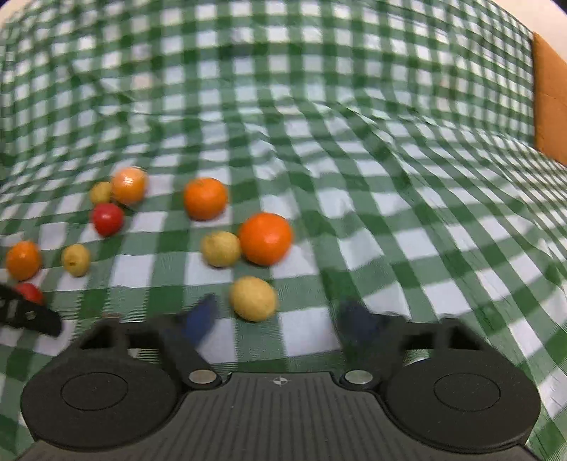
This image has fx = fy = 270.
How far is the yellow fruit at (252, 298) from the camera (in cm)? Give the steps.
Actual span ≈ 2.9 cm
Edge pixels: (232, 286), (274, 312)
Span in the image = √((274 − 232)² + (312 − 286)²) = 49 px
Distance from the camera = focal length × actual span / span in the image = 270 × 2.9 / 49 = 16.0 cm
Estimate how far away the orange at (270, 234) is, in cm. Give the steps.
Actual span ≈ 3.7 cm
Edge pixels: (243, 253), (288, 223)
Span in the image = √((288 − 243)² + (253 − 223)²) = 54 px
Distance from the camera = focal length × actual span / span in the image = 270 × 3.7 / 54 = 18.5 cm
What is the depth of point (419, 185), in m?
0.258
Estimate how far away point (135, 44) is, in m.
0.318
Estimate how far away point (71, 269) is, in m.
0.158
